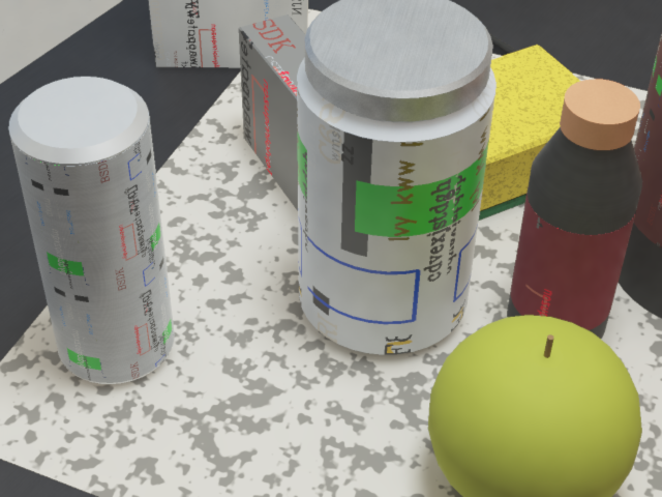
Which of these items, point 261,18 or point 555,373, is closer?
point 555,373

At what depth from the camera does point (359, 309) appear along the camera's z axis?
1.695 ft

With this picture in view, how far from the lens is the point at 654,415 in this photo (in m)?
0.52

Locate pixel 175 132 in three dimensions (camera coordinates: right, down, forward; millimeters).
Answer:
(-87, -65, 659)

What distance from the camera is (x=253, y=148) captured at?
2.113 feet

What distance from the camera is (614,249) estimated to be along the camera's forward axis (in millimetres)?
502

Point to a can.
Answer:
(96,226)

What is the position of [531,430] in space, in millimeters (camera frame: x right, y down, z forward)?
(72, 66, 428)

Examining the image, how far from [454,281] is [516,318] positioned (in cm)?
5.9

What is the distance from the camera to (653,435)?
51.1 cm

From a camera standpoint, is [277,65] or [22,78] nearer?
[277,65]

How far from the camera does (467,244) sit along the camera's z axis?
0.51 meters

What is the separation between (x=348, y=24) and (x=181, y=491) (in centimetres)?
20.2

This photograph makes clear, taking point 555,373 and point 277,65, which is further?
point 277,65

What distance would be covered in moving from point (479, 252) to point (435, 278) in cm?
9.0

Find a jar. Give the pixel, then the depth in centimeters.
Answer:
[391,169], 45.9 centimeters

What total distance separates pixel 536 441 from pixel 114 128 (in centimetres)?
19.4

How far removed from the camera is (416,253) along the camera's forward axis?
0.49 m

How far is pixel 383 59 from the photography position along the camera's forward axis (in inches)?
17.87

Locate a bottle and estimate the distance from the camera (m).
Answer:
(579, 209), 0.483 m
